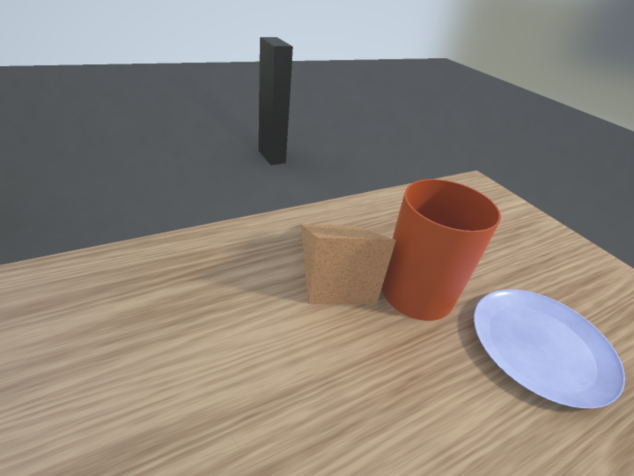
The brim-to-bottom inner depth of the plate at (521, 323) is 0.8 cm.
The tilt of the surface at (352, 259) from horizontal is 90 deg.
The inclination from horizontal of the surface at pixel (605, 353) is 25 deg.
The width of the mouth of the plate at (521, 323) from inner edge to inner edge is 13.7 cm.
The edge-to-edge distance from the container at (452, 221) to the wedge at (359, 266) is 0.8 cm.
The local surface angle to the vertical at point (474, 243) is 1 deg.
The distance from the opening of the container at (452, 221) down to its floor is 11.6 cm.
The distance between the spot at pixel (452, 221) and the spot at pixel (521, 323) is 13.0 cm.
